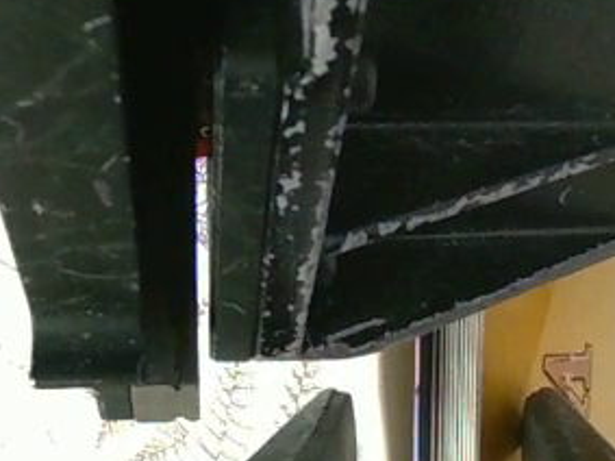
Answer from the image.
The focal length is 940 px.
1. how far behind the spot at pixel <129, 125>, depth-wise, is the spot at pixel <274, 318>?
Roughly 0.028 m.
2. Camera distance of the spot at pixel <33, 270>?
Somewhere near 0.085 m.
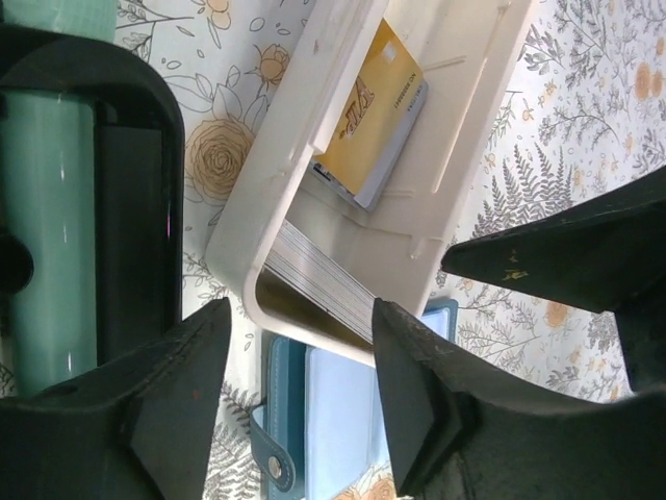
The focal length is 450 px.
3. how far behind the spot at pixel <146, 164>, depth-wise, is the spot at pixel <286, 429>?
Roughly 0.100 m.
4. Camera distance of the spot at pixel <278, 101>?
Somewhere near 0.212 m.
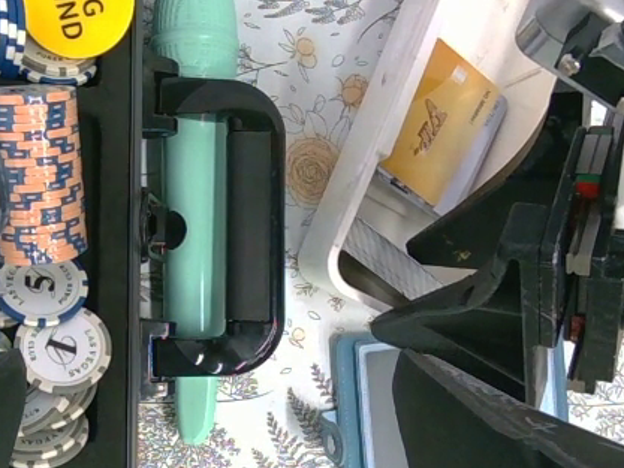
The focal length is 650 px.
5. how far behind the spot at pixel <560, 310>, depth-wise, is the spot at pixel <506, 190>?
Roughly 0.053 m.
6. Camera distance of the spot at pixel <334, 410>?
Somewhere near 0.363 m.
